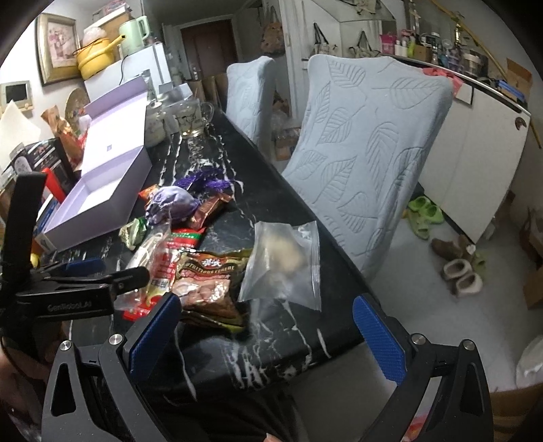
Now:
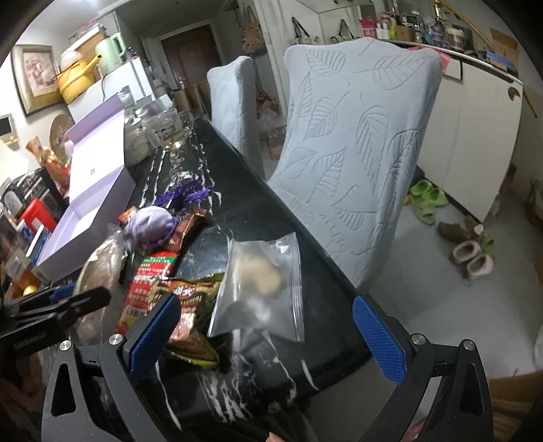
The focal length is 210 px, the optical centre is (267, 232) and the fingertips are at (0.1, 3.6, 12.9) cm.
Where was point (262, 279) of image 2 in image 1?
[287, 256]
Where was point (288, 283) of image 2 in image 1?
[309, 262]
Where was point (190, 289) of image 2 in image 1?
[219, 261]
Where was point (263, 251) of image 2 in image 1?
[290, 232]
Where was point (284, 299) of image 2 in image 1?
[305, 274]
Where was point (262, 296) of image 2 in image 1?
[286, 271]
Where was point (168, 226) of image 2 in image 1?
[191, 206]
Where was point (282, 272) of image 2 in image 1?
[305, 252]
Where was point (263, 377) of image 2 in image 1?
[282, 343]
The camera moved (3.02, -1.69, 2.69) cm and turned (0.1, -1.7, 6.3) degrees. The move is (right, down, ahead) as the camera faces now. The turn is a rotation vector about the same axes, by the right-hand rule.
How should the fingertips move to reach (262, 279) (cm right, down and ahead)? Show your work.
In image 1: (287, 256)
Lens distortion: small
With the camera's turn undone = (287, 256) rotated by (-0.1, 1.7, -6.3) degrees = (296, 254)
Disparity in x = 296 − 262 = 34 px
Pixels from centre = 296 − 267 = 29 px
Depth = (focal length × move right − pixels from centre × move ahead) ÷ disparity = (210 × 3.02 − 29 × 2.69) ÷ 34 = (634.2 − 78.01) ÷ 34 = 556.19 ÷ 34 = 16.4 cm
Right of the camera = (x − centre x) × depth ÷ focal length = (262 − 267) × 16.4 ÷ 210 = -0.4 cm
Down from the camera = (y − centre y) × depth ÷ focal length = (279 − 232) × 16.4 ÷ 210 = 3.7 cm
From the fingertips = (right, down, depth) − fingertips = (-0.4, 3.7, 16.4) − (0.1, 3.6, 12.9) = (-0.5, 0.1, 3.5) cm
Between the fingers? no
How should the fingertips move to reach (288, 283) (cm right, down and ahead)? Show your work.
In image 1: (309, 262)
Lens distortion: small
With the camera's turn undone = (309, 262) rotated by (-0.1, 1.7, -6.3) degrees = (319, 257)
Disparity in x = 319 − 288 = 31 px
Pixels from centre = 319 − 267 = 52 px
Depth = (focal length × move right − pixels from centre × move ahead) ÷ disparity = (210 × 3.02 − 52 × 2.69) ÷ 31 = (634.2 − 139.88) ÷ 31 = 494.32 ÷ 31 = 15.9 cm
Right of the camera ≈ 1.7 cm
Down from the camera ≈ 4.0 cm
From the fingertips = (right, down, depth) − fingertips = (1.7, 4.0, 15.9) − (0.1, 3.6, 12.9) = (1.6, 0.4, 3.0) cm
Between the fingers? no
